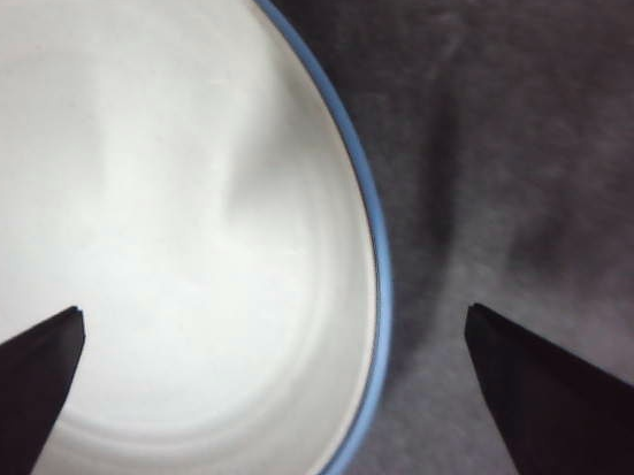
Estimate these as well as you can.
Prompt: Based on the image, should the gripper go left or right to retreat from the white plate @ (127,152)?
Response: right

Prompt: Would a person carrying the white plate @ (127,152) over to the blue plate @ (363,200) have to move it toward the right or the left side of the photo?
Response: right

